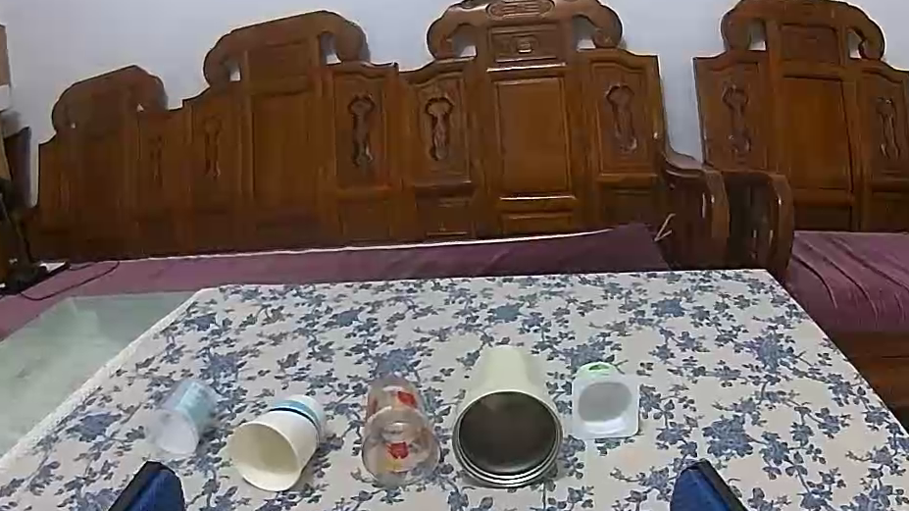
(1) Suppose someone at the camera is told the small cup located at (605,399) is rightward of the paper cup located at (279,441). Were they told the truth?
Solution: Yes.
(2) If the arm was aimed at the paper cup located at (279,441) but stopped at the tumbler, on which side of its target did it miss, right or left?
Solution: Right.
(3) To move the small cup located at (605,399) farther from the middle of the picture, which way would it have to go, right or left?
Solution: Right.
